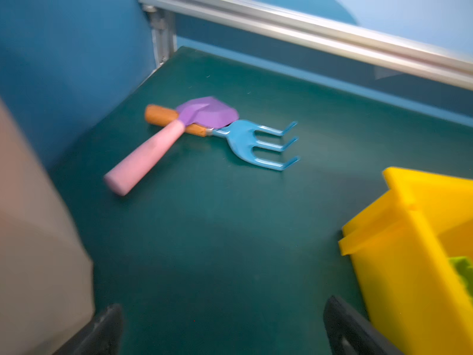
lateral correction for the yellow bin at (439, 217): Right.
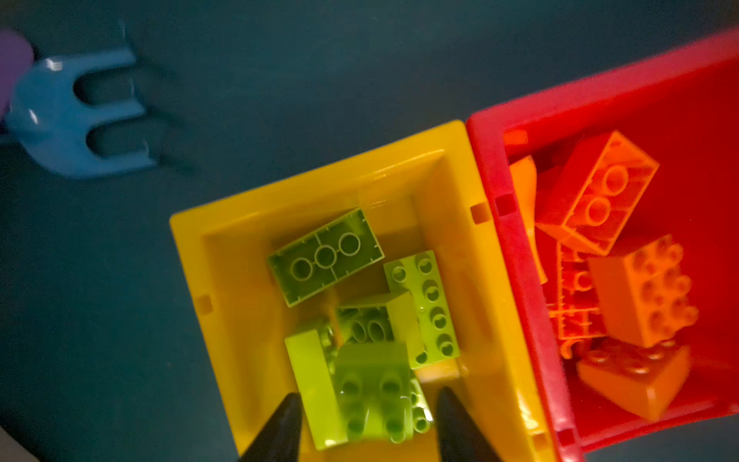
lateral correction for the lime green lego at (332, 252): Left.
